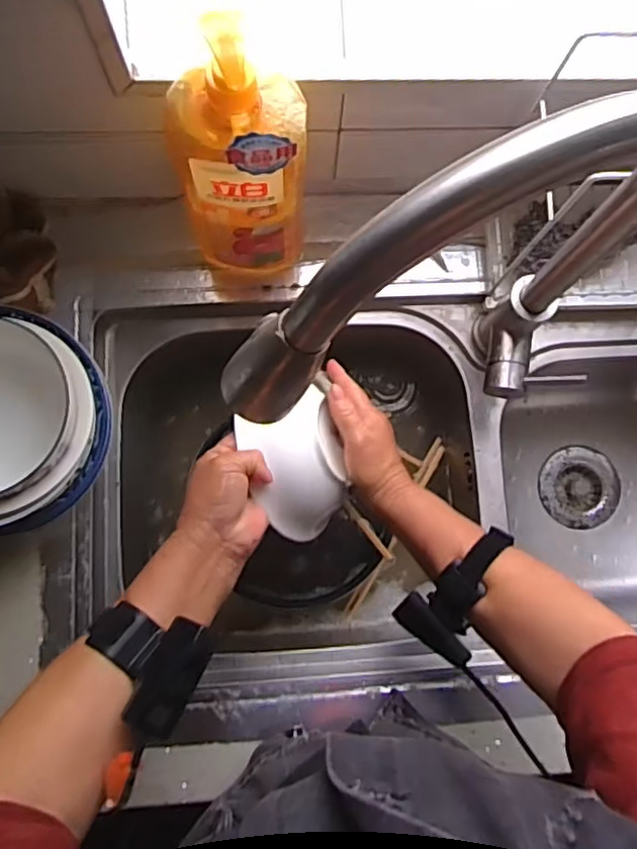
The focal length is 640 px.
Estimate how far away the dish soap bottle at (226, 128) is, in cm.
54.1
